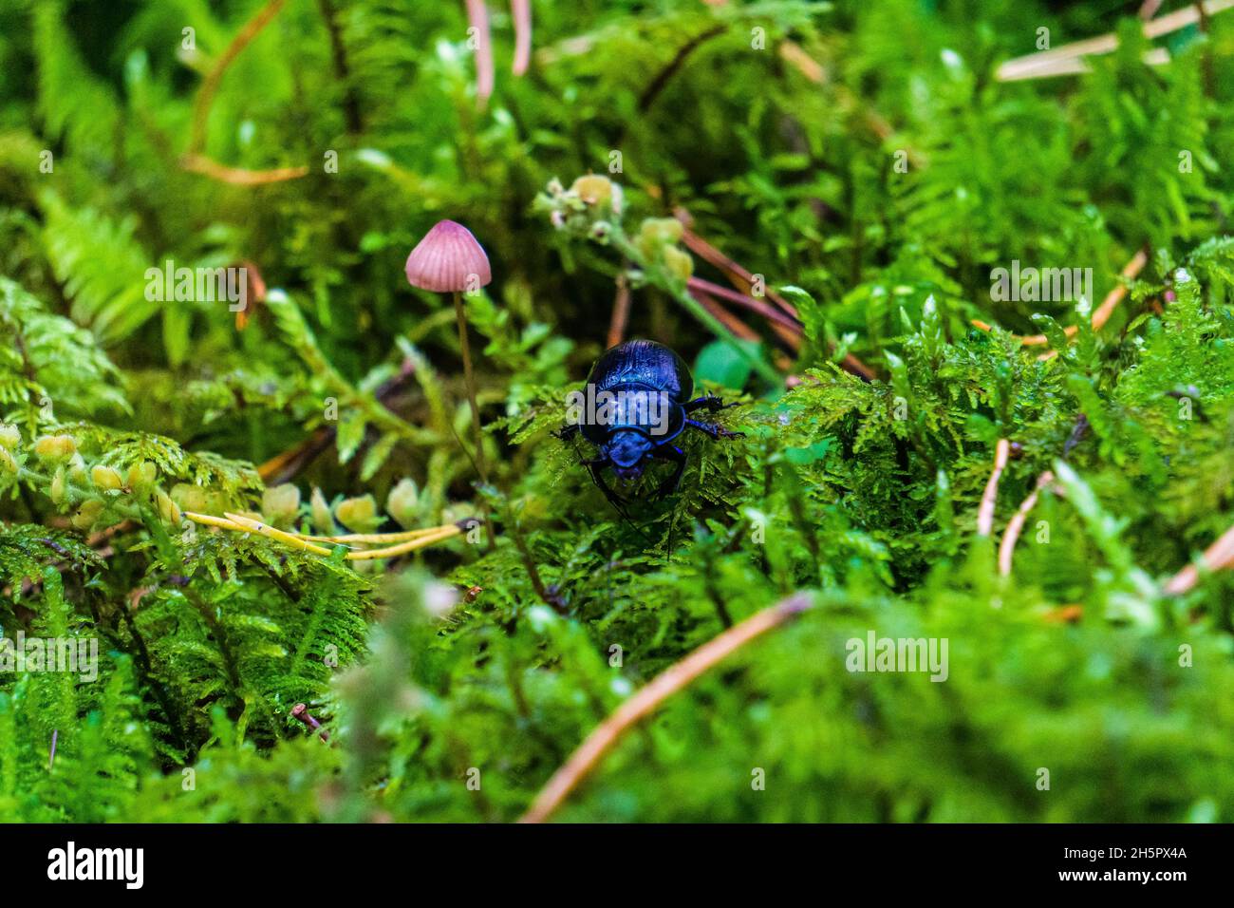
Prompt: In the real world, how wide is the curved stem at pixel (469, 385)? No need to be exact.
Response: ~1 mm

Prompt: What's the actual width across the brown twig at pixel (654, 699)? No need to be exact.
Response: ~2 mm

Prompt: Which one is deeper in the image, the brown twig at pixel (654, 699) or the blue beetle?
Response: the blue beetle

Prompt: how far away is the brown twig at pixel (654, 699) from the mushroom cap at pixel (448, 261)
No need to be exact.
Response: ~58 mm

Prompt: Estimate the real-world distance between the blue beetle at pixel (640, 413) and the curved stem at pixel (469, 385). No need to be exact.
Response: ~21 mm

